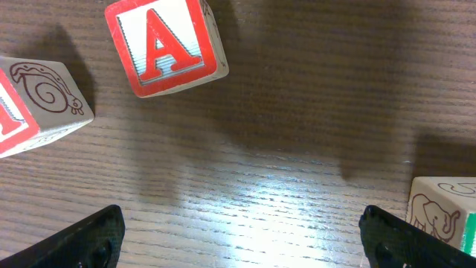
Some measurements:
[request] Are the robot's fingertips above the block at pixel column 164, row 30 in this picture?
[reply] no
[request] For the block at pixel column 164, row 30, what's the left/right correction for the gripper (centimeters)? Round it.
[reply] 2 cm left
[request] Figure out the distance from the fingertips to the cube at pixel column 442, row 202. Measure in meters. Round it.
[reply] approximately 0.08 m
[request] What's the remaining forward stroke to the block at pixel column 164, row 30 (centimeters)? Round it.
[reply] approximately 1 cm
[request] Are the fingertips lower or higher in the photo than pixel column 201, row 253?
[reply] higher
